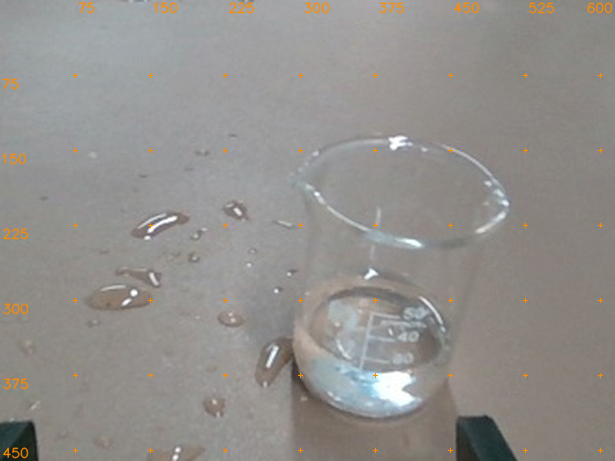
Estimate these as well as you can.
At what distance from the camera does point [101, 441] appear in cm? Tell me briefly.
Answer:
17.9 centimetres from the camera.
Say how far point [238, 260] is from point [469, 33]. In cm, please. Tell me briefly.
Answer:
28.1 centimetres
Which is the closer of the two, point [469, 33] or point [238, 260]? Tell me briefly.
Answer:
Point [238, 260], by the look of it.
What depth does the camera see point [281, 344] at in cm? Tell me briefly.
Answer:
It's about 21.3 centimetres away.
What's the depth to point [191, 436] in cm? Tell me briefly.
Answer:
About 18.3 centimetres from the camera.
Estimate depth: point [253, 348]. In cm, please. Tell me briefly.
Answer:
About 21.0 centimetres from the camera.
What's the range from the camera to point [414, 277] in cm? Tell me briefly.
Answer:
17.4 centimetres, roughly.
